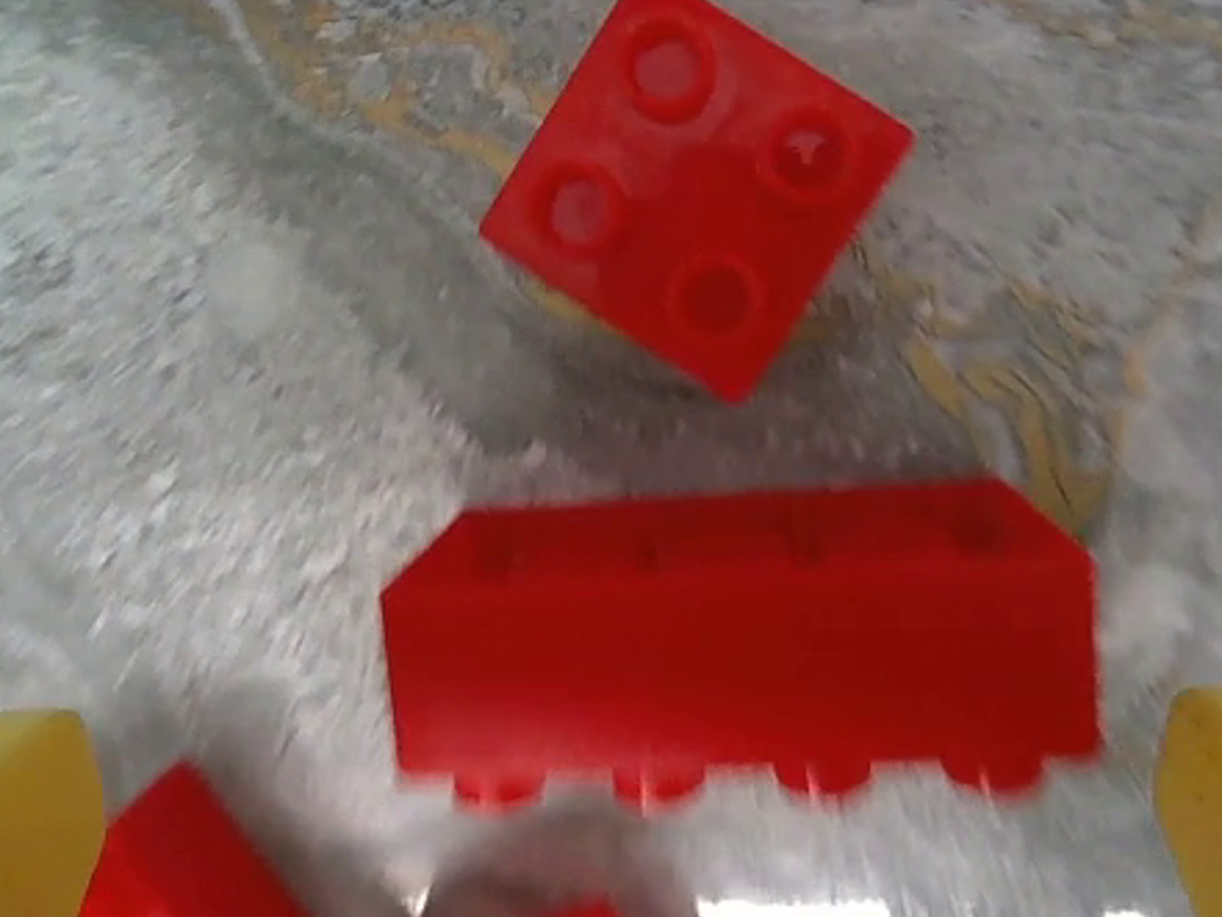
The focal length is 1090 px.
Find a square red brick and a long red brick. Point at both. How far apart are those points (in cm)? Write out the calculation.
Square red brick: pixel (696, 181), depth ≈ 10.4 cm
Long red brick: pixel (738, 633), depth ≈ 9.6 cm
Offset in the image plane ≈ 4.1 cm
Depth offset = 10.4 - 9.6 = 0.8 cm
Total distance = sqrt(offset in the image plane^2 + depth offset^2) = sqrt(4.1^2 + 0.8^2) = 4.2 cm
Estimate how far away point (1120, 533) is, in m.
0.122
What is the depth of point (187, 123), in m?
0.130
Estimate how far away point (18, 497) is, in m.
0.136
